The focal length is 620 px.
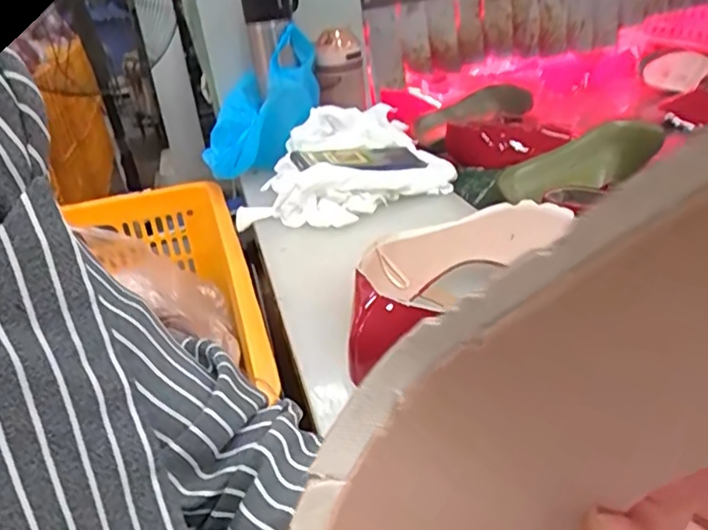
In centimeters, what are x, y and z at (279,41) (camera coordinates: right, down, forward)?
(-10.7, -32.3, 89.1)

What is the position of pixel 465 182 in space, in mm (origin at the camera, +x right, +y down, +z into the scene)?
(181, -134, 999)

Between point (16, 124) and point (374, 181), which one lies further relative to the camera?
point (374, 181)

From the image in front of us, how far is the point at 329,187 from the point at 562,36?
26.74 inches

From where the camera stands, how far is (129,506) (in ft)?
0.680

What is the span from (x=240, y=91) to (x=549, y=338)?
86.4 cm

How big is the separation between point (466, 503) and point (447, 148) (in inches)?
38.49

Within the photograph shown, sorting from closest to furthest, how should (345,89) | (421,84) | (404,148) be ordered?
(404,148), (345,89), (421,84)

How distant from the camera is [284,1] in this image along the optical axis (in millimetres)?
890

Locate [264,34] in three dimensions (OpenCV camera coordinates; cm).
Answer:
(-13.1, -33.9, 90.6)

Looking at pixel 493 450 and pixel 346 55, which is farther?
pixel 346 55

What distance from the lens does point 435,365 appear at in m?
0.099

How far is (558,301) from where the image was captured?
8.0 centimetres

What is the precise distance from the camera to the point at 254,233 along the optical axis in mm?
778

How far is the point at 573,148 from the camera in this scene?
0.736 m

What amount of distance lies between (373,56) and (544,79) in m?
0.623

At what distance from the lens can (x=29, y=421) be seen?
7.21 inches

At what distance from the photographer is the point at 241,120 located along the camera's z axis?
0.883 meters

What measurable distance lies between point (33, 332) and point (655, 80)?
4.902 feet

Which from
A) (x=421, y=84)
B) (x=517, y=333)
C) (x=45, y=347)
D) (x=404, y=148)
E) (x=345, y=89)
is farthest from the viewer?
(x=421, y=84)

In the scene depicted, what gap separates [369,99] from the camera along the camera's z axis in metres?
1.046

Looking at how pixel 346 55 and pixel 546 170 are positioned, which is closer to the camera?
pixel 546 170

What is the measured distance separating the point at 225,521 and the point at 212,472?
0.022m
